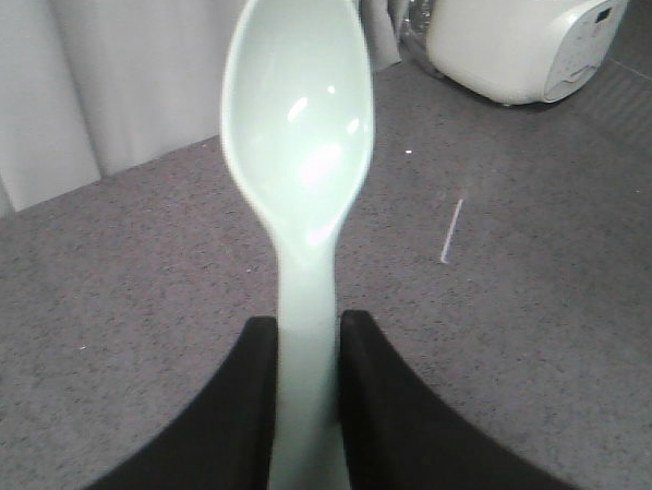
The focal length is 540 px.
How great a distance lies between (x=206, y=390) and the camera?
0.286ft

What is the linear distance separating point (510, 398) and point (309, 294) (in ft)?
1.29

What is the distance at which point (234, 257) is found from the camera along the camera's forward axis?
526mm

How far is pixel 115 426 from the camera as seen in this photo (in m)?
0.41

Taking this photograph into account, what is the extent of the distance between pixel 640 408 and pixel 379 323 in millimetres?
220

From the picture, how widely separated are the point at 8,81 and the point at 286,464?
0.47 m

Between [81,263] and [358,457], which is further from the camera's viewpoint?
[81,263]

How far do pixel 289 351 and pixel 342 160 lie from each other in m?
0.06

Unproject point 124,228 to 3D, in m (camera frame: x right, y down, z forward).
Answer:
(-0.205, -0.017, 0.542)

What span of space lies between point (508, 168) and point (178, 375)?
1.469ft

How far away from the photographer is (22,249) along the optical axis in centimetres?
51.6

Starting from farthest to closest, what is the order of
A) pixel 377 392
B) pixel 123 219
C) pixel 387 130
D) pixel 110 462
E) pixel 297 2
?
1. pixel 387 130
2. pixel 123 219
3. pixel 110 462
4. pixel 297 2
5. pixel 377 392

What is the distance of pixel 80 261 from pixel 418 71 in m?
0.54

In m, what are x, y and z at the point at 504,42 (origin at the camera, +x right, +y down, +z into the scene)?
(0.217, -0.247, 0.655)

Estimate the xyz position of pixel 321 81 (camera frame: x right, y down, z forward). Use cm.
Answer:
(-0.1, -4.6, 15.0)

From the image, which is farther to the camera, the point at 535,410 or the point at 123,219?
the point at 123,219

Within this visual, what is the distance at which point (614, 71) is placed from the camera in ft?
2.66

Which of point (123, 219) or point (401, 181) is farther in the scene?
point (401, 181)

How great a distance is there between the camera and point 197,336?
0.47m

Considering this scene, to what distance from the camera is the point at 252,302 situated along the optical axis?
1.614ft

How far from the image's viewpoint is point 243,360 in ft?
0.31

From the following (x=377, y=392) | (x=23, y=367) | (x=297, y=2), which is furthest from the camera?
(x=23, y=367)

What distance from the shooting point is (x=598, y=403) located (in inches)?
18.24
